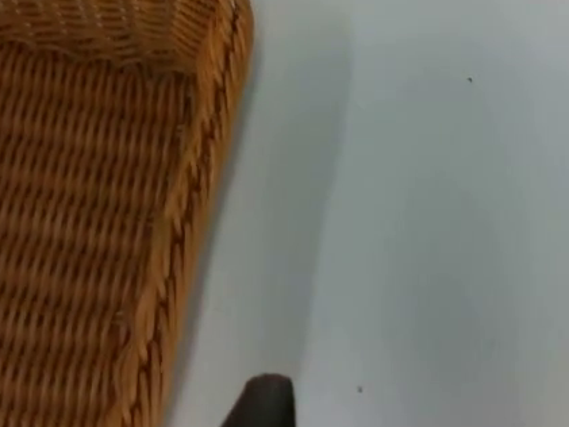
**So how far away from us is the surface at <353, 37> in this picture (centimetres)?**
44.3 centimeters.

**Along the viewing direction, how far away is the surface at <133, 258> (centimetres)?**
40.6 centimeters.

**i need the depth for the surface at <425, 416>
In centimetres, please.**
37.2 centimeters.

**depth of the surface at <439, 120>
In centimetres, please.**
42.2 centimeters.

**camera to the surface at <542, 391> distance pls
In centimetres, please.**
37.2 centimeters.

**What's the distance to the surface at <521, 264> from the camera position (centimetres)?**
39.3 centimeters.

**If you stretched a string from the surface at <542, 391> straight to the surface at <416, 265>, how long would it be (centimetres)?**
8.1 centimeters.

